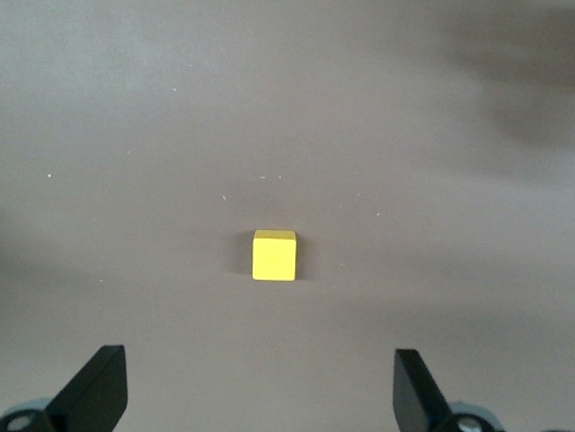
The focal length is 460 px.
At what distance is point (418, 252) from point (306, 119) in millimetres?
219

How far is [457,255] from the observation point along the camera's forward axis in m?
0.580

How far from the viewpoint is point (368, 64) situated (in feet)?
1.772

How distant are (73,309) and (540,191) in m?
0.616

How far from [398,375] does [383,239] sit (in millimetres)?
443

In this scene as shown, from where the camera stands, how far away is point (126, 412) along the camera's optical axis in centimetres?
63.0

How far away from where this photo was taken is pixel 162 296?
1.962 feet

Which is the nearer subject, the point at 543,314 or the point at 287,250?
the point at 287,250

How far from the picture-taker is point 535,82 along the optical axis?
0.539 metres

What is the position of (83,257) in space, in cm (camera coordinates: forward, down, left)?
(59.0, 5.3, 26.2)

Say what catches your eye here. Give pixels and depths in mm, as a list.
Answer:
- block [273,256]: 533 mm

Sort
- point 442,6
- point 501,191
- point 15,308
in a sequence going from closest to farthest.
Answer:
point 442,6 → point 501,191 → point 15,308

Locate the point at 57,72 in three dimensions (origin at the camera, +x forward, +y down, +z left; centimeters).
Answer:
(54.9, -17.5, 28.0)

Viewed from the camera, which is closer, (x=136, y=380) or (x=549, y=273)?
(x=549, y=273)

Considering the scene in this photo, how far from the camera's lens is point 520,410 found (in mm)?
618

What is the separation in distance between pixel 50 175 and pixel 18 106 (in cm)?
9.1

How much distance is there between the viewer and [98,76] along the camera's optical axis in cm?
54.9

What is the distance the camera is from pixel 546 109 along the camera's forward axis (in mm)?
545
